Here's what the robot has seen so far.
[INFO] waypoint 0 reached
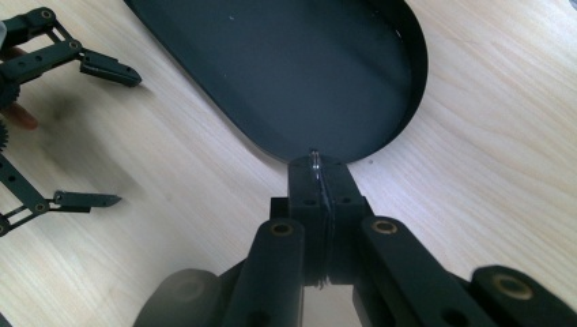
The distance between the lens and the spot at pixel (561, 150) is 0.230 m.
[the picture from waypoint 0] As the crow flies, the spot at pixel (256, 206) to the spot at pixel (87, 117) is 0.162 m.
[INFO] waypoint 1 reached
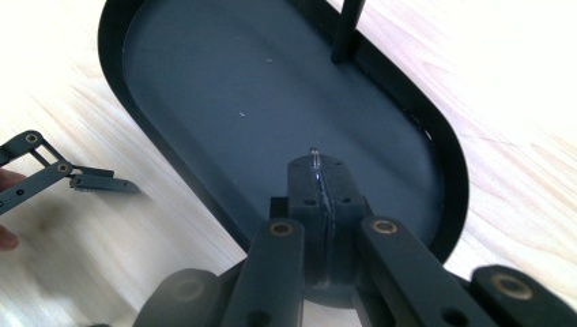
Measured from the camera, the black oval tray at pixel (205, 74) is 0.232 m away.
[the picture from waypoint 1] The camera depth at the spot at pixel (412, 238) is 0.068 m.
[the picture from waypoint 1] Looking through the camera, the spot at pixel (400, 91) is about 0.214 m away.
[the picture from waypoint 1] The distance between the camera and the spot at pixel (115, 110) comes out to 0.231 m.
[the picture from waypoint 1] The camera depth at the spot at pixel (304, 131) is 0.223 m.
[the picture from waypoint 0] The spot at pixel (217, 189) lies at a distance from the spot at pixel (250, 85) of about 0.089 m.
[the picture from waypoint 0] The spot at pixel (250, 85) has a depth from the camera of 0.243 m.
